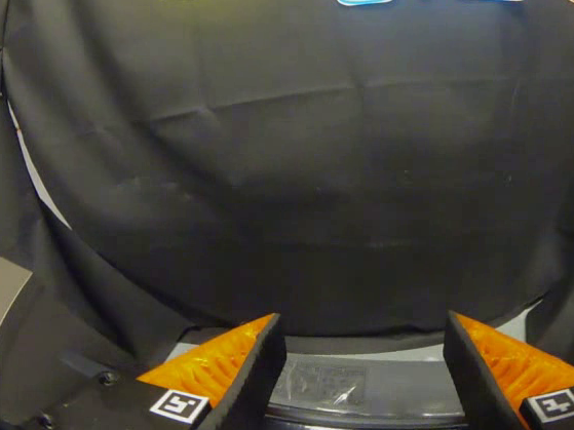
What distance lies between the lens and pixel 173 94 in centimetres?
59.5

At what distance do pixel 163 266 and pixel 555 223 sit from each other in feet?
3.392

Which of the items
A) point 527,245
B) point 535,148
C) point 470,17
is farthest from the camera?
point 527,245

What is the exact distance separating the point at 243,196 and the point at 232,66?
0.303 m

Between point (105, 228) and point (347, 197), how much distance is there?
0.659 m

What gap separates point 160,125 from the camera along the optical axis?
63.8 centimetres

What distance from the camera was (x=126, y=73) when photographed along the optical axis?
1.887ft

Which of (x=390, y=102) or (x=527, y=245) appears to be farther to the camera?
(x=527, y=245)

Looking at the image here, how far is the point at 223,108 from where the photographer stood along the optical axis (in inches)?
23.43

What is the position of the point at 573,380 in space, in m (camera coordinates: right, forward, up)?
(0.084, 0.062, -0.067)

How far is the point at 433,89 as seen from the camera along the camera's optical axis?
0.496 meters

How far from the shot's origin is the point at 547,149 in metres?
0.511

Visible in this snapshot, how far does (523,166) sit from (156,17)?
83.3cm

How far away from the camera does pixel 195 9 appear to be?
0.489m

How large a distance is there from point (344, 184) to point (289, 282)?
13.46 inches

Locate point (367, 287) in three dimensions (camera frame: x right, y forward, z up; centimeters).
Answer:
(19.0, 79.0, -21.1)

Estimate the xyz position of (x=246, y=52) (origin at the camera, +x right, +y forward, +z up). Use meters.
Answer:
(-0.090, 0.527, 0.326)

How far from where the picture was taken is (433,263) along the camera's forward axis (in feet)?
2.350

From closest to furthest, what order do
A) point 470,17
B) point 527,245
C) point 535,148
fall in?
point 470,17 → point 535,148 → point 527,245

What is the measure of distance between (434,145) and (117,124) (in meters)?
0.677

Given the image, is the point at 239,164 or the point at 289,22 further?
the point at 239,164

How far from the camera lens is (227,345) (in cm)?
13.0

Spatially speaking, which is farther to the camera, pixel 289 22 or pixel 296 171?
pixel 296 171
